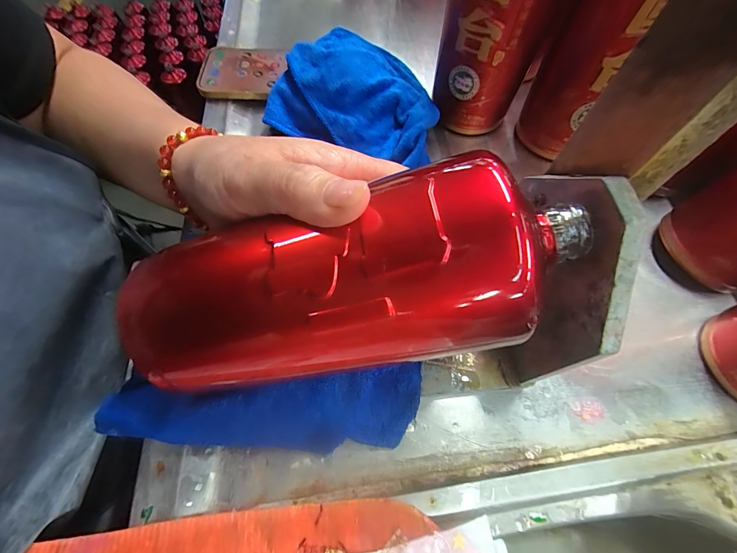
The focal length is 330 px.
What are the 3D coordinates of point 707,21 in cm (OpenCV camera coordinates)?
(10.1, -7.6, 9.7)

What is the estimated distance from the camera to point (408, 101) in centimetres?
29.7

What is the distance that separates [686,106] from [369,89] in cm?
23.8

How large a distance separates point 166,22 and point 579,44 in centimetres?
126.6

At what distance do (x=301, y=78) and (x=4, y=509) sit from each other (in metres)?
0.349

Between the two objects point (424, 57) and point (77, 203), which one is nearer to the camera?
point (77, 203)

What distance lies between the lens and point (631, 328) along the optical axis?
23.2 centimetres

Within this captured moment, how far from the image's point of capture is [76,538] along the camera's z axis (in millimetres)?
171

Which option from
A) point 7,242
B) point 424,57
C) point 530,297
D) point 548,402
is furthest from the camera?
point 424,57

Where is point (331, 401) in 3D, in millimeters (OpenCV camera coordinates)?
(-20, 68, 179)

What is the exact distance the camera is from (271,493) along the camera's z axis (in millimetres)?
191

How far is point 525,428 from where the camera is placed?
207mm

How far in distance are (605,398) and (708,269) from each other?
0.120m

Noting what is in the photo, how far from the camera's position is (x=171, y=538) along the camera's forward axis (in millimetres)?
172

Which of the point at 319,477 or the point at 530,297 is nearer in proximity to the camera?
the point at 530,297

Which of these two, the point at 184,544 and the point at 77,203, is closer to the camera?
the point at 184,544

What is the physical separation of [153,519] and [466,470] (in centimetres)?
17.6

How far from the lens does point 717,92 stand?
3.84 inches

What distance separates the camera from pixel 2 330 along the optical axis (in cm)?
14.9

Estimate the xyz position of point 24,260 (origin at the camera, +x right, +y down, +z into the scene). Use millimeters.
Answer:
(-170, -8, 162)

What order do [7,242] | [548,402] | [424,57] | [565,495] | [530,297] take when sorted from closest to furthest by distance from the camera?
[530,297] → [7,242] → [565,495] → [548,402] → [424,57]

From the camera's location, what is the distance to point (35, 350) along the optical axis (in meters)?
0.165

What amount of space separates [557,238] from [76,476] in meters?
0.287
